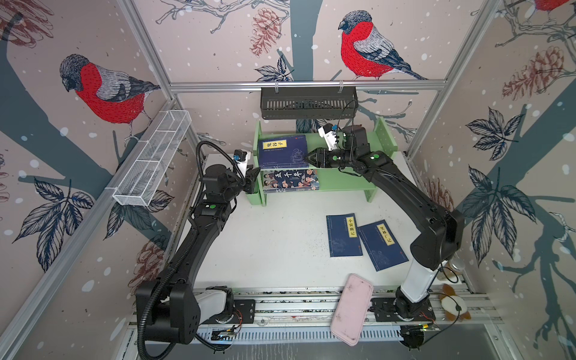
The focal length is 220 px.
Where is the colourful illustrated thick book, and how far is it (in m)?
(301, 179), 0.927 m
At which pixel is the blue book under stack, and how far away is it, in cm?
(344, 237), 91.2 cm
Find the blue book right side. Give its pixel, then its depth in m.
(385, 252), 0.875 m
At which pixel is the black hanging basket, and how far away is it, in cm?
(277, 103), 95.0 cm
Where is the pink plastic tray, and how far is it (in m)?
(352, 305), 0.738 m
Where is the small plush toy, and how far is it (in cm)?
(448, 306), 72.8 cm
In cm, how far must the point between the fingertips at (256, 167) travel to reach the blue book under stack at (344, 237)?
46.7
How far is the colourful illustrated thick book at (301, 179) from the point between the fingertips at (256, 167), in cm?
22.0
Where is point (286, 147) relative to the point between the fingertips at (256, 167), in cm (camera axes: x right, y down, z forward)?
10.7, -7.7, 3.8
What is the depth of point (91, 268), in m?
0.61
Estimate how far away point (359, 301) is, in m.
0.75
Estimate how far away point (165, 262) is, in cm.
90.3
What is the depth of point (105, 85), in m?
0.66
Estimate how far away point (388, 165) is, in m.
0.58
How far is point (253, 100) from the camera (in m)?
1.01
